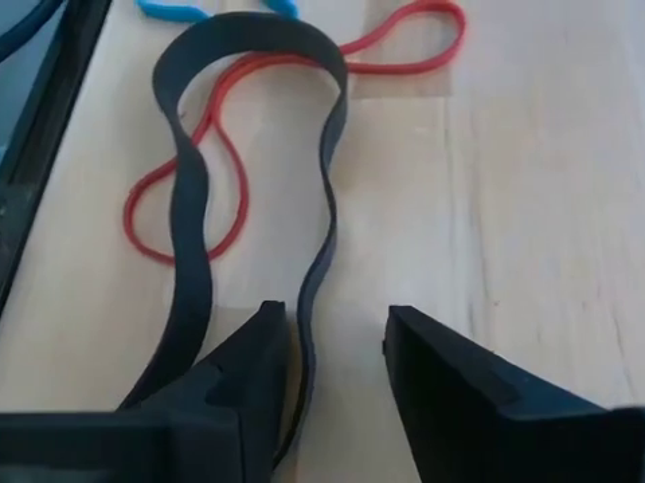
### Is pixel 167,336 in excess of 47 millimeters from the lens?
Yes

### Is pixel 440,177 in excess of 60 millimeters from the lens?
Yes

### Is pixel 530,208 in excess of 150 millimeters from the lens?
No

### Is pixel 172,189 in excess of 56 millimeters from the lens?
Yes

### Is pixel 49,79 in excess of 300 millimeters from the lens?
No

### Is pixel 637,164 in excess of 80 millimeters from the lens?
Yes

